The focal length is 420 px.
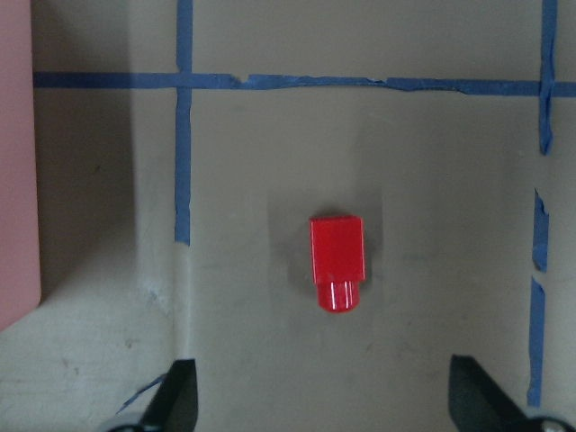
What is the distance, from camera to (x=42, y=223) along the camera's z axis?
0.273m

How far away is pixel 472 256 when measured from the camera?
0.277 meters

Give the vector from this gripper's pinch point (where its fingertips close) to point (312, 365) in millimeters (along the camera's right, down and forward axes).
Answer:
(4, 43, 120)

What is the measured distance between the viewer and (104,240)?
0.899 ft

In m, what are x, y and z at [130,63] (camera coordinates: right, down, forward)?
(-0.102, -0.098, 0.267)

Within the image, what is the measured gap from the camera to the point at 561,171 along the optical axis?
0.902 ft

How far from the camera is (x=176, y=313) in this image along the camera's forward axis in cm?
27.7

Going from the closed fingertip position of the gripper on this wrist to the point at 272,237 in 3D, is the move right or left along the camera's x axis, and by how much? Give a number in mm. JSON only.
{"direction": "left", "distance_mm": 23}

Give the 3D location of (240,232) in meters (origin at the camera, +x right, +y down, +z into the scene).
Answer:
(-0.032, 0.011, 0.274)

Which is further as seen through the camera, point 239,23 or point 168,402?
point 239,23

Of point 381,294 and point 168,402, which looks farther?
point 381,294

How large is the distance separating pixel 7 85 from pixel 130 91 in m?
0.066

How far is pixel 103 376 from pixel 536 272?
0.298 meters

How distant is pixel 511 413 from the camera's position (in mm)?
110

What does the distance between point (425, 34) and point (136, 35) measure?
0.606 ft

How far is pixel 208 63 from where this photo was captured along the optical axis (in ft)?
0.879

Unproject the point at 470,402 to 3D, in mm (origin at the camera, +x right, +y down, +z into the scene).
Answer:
(55, 57, 128)

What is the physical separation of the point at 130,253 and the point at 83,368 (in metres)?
0.084

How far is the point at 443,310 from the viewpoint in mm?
279

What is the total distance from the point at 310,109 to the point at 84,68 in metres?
0.148

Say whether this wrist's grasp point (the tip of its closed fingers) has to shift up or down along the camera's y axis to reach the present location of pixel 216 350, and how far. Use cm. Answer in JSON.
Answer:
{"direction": "down", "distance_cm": 3.2}

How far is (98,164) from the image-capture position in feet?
0.889

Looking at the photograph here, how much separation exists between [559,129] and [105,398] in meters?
0.350

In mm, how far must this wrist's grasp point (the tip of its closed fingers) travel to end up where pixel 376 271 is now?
127
